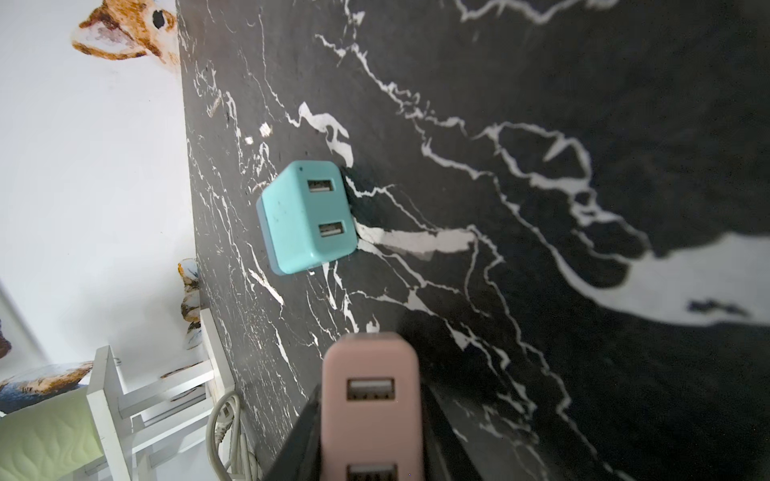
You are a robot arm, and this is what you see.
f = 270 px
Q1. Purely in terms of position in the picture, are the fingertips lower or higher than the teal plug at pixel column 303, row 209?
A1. lower

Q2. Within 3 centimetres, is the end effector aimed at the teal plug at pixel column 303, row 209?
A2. no

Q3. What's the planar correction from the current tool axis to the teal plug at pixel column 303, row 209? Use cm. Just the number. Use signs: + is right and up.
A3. (-3.0, 5.1)

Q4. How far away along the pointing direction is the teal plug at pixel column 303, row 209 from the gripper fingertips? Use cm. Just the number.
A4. 4.1

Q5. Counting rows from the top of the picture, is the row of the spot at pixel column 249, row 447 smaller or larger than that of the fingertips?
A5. larger

